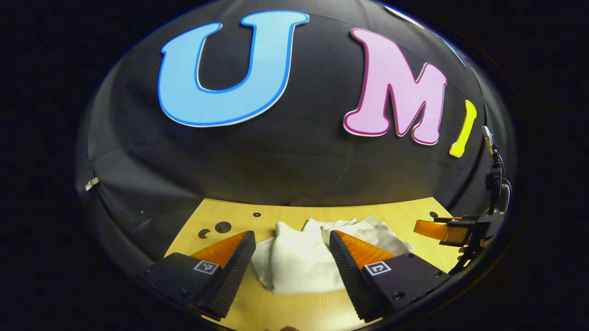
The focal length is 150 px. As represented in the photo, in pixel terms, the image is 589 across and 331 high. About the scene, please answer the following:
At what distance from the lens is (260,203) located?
1.551ft

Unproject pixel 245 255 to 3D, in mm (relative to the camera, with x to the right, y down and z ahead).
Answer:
(-43, 84, 101)

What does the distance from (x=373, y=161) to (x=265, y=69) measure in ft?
1.126

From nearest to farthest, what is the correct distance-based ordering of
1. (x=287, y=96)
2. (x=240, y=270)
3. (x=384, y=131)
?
(x=240, y=270), (x=287, y=96), (x=384, y=131)

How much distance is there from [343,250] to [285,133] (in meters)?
0.253

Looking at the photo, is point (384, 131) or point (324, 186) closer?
point (384, 131)

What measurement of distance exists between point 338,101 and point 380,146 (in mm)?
163

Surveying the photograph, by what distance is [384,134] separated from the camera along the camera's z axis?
0.287 meters

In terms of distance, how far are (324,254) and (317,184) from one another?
21.8 cm

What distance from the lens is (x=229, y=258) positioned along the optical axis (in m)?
0.085

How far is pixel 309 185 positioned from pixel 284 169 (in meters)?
0.097

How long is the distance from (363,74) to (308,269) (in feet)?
1.556

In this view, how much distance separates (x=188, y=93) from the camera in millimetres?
202

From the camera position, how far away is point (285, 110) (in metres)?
0.256

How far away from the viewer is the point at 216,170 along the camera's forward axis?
34.7 centimetres

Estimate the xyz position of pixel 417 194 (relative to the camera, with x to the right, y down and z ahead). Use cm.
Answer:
(54.0, 12.4, 47.5)

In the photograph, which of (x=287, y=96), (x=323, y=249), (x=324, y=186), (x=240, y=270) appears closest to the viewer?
(x=240, y=270)

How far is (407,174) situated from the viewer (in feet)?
1.247

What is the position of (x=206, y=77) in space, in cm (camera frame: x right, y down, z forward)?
(-17.0, -20.1, 19.1)

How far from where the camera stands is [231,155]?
318mm

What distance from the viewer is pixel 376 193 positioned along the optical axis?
0.443m

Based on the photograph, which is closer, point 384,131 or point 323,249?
point 384,131

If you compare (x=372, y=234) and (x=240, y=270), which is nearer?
(x=240, y=270)
